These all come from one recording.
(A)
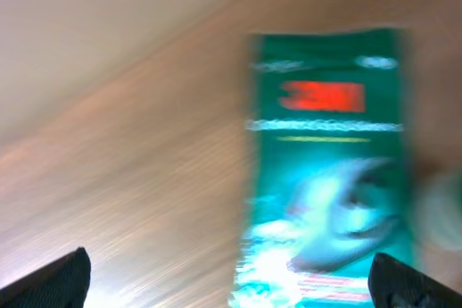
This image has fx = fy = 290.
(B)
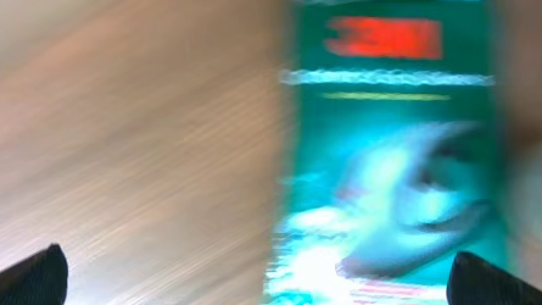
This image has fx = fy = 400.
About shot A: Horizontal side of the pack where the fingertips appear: left
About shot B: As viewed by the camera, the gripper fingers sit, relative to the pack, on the left.
